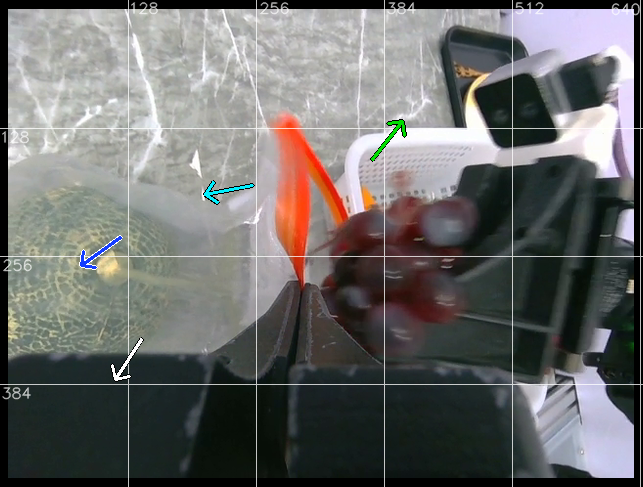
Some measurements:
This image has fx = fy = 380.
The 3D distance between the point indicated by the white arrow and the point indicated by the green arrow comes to 21.5 in.
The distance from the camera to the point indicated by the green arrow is 20.9 in.
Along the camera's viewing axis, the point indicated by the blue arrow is 12.1 in out.
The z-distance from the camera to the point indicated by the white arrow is 1.3 in.
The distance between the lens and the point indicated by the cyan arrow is 14.5 in.
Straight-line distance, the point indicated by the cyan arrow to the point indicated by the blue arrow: 4.8 in.
